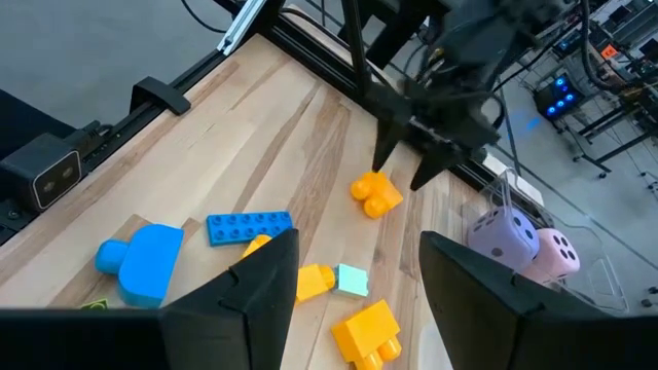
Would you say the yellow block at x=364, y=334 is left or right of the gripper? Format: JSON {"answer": "right"}
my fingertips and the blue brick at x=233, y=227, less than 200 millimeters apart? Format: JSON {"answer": false}
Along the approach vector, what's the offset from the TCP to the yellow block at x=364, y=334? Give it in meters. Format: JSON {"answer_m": 0.171}
